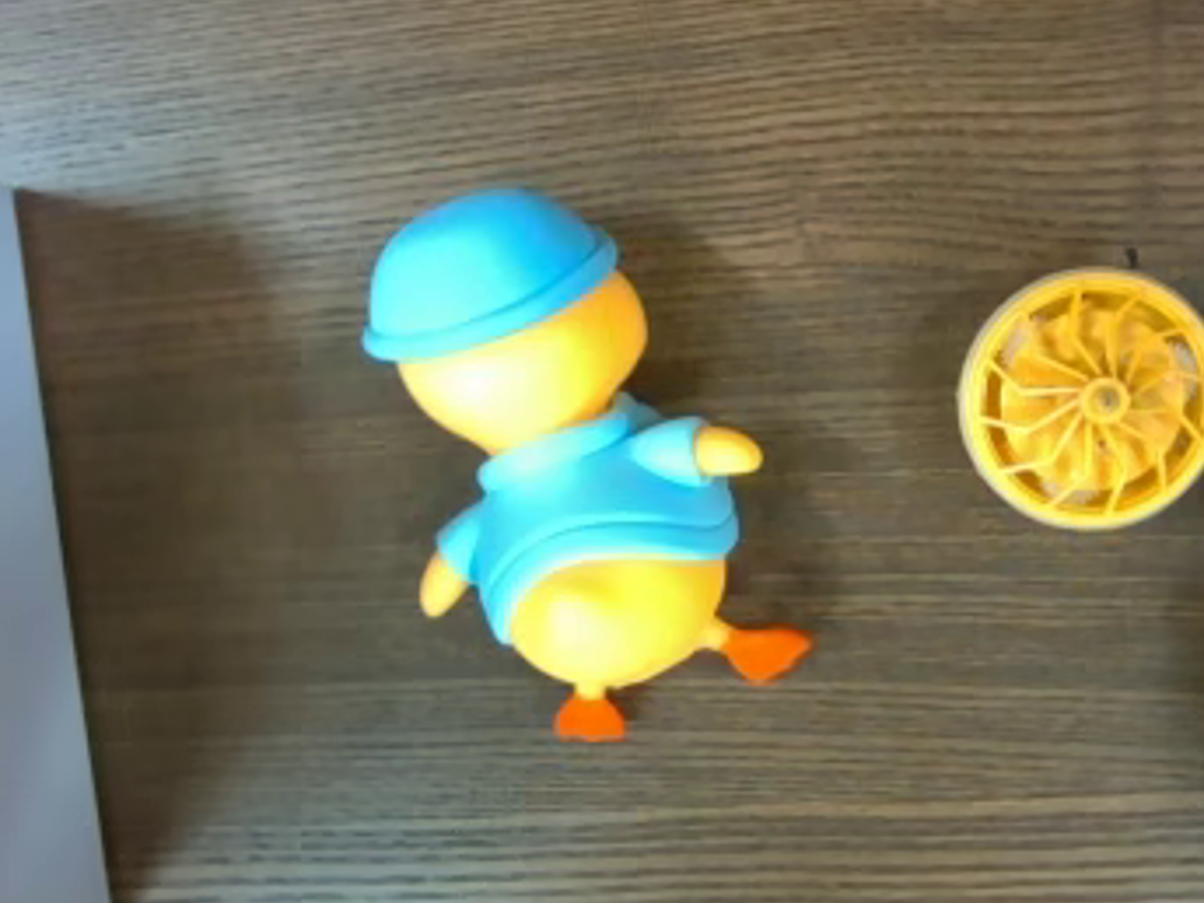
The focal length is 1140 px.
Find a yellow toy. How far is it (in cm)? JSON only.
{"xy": [589, 544], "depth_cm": 21.6}
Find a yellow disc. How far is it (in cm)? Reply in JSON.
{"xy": [1093, 390], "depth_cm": 21.8}
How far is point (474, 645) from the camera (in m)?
0.27
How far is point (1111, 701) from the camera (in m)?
0.26
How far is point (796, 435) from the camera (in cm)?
25.7
